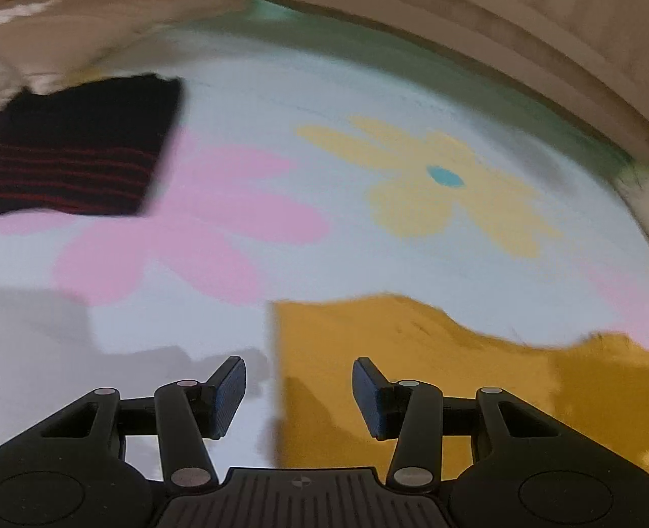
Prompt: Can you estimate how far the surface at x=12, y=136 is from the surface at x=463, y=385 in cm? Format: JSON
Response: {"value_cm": 43.6}

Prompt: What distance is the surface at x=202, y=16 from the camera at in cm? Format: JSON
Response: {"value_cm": 64.1}

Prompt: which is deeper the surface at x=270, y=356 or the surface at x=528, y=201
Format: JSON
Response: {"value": "surface at x=528, y=201"}

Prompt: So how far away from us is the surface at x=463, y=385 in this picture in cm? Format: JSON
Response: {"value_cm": 22.5}

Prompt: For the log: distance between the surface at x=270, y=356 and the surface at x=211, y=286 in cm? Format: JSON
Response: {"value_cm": 6.2}

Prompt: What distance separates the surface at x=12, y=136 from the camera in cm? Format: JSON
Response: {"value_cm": 25.6}

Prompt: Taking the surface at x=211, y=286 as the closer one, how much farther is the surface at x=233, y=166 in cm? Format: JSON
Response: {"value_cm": 9.2}

